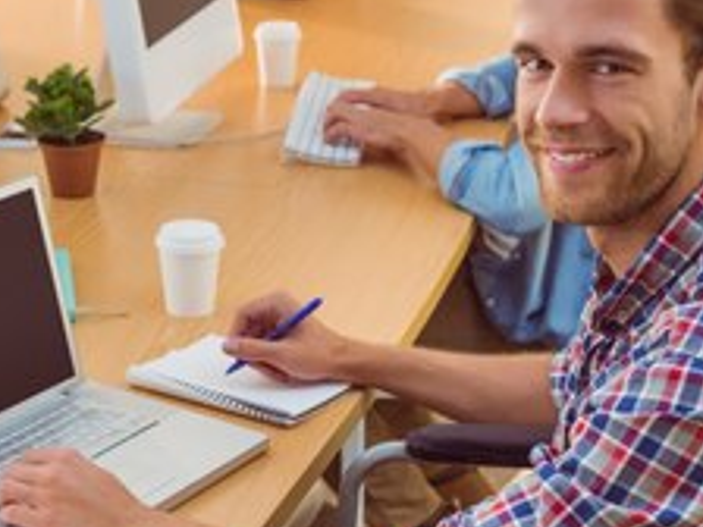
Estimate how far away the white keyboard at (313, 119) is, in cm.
265.8
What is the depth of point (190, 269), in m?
2.018
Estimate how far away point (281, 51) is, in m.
2.961
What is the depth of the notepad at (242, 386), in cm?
184.6
